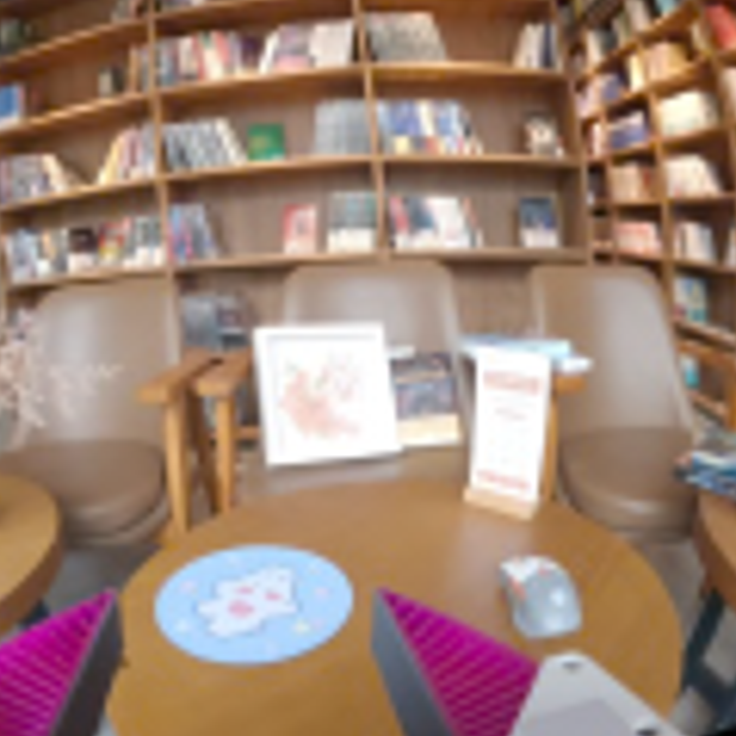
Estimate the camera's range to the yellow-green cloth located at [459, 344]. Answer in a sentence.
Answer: I can't answer that: there isn't a yellow-green cloth in the photo.
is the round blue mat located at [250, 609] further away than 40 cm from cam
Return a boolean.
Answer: true
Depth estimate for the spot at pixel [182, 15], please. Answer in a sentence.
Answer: The camera is 177.6 cm from the spot at pixel [182, 15].
